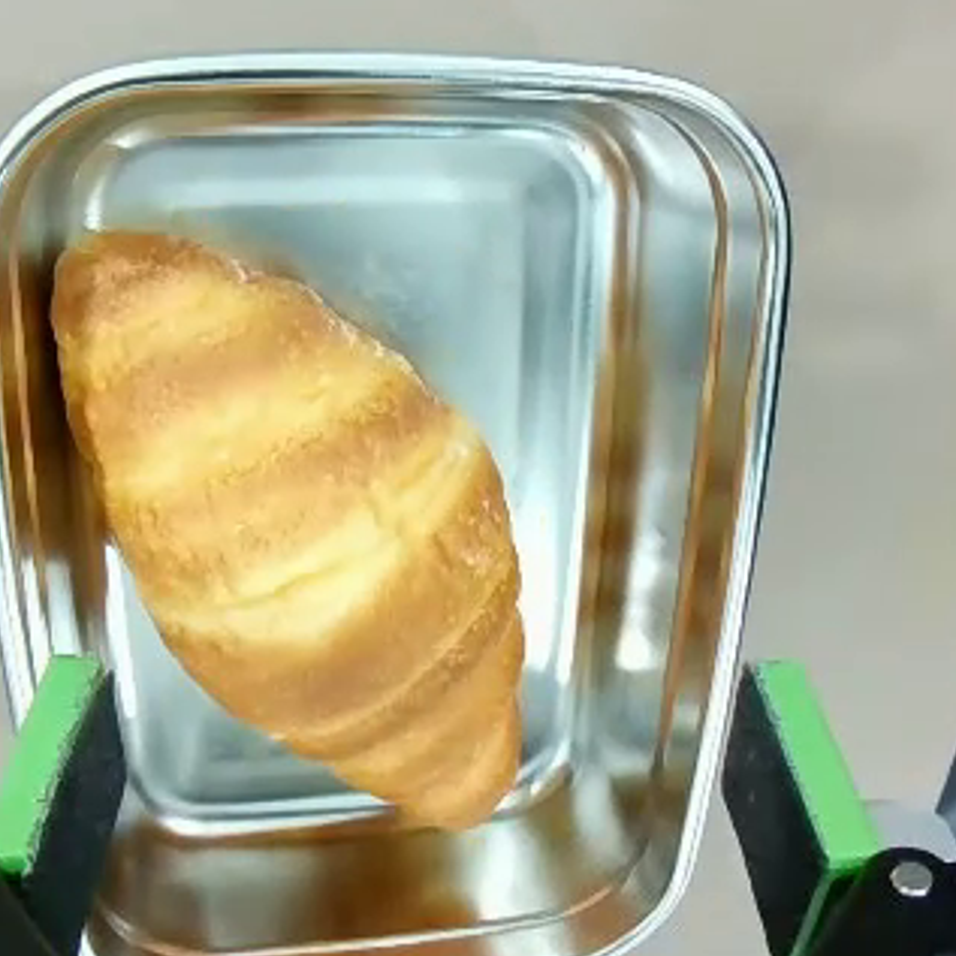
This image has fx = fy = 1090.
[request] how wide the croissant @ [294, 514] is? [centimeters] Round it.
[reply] about 7 cm
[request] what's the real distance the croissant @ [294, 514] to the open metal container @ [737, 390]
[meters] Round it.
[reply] about 0.08 m
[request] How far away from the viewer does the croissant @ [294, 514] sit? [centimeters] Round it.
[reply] about 17 cm
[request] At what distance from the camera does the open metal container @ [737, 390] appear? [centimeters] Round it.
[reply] about 19 cm
